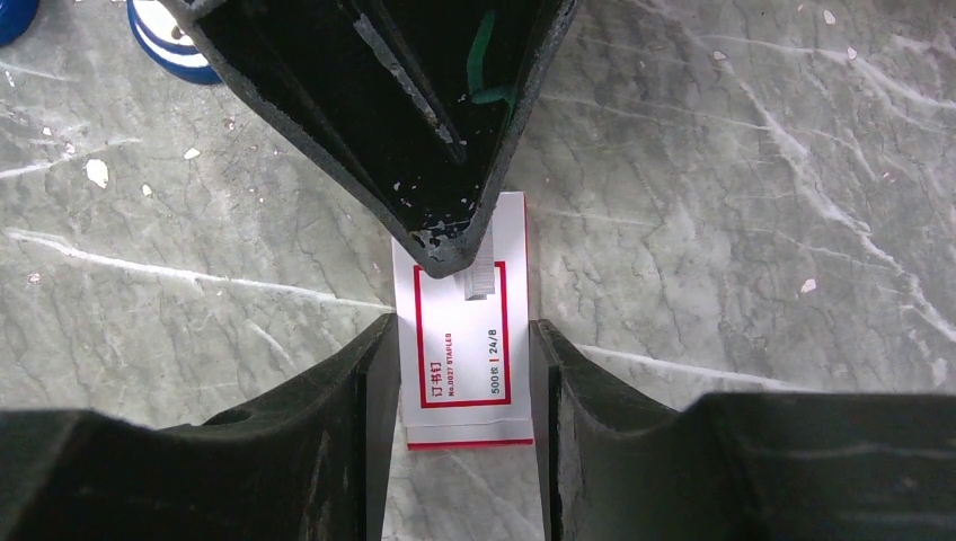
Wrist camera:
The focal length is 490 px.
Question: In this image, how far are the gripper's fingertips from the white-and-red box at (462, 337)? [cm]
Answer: 0.6

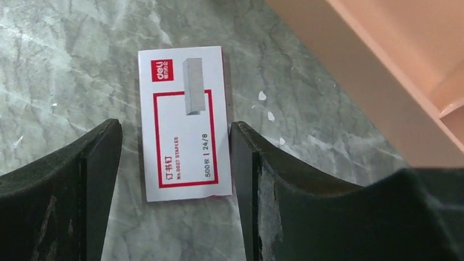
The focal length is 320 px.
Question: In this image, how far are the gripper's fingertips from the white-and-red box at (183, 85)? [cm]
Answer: 2.0

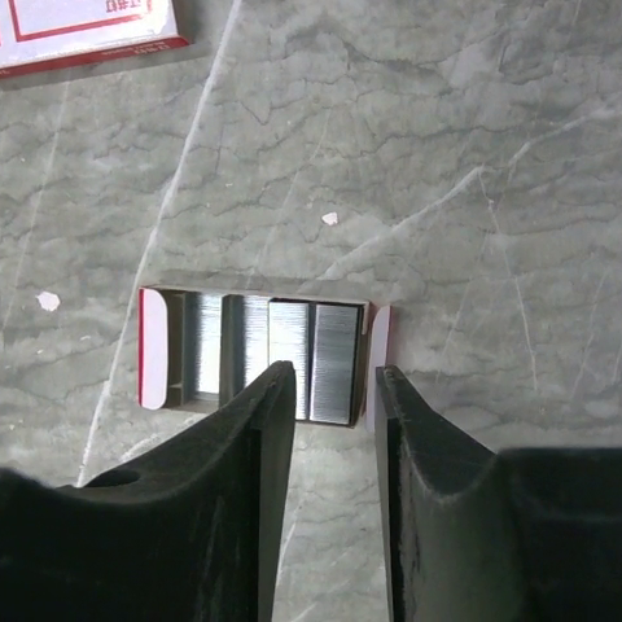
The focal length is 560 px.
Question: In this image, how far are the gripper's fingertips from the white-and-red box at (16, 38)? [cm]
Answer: 13.4

